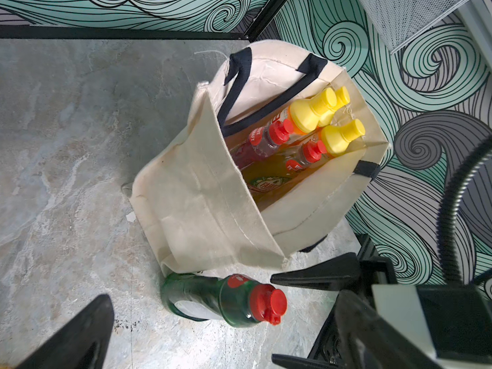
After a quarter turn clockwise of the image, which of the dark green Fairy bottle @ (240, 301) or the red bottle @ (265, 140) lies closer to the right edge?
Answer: the red bottle
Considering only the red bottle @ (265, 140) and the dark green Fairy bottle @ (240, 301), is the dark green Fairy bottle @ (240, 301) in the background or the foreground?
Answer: the foreground
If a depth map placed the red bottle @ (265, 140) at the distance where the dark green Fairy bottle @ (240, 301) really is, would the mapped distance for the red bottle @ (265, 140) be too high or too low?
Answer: too low
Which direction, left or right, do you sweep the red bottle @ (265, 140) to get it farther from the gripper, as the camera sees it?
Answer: right
